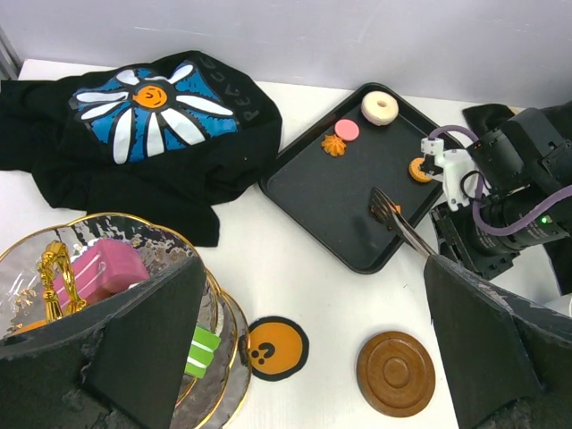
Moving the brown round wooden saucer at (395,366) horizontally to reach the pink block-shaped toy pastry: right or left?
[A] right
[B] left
[B] left
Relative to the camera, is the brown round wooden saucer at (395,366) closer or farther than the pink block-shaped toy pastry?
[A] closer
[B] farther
[B] farther
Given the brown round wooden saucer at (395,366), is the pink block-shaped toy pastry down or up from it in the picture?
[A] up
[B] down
[A] up
